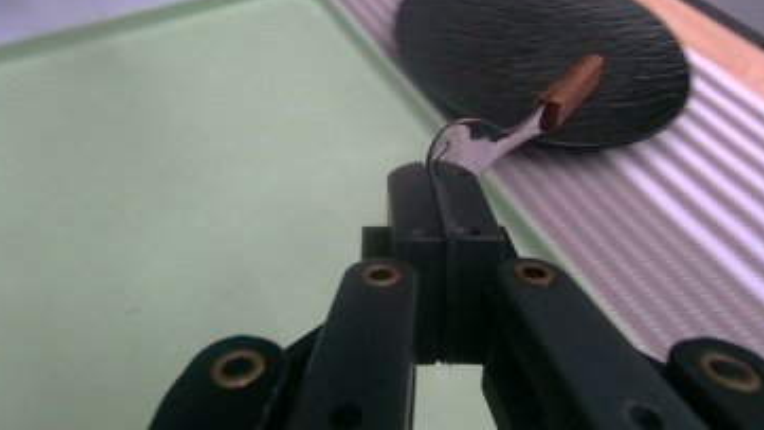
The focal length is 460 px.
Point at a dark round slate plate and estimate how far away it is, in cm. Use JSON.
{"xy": [500, 20], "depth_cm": 35.2}
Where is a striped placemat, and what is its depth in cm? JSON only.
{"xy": [684, 219], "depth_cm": 26.4}
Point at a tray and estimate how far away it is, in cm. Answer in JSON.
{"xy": [176, 138], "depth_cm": 27.4}
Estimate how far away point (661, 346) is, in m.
0.22
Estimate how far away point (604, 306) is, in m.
0.23
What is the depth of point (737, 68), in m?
0.37
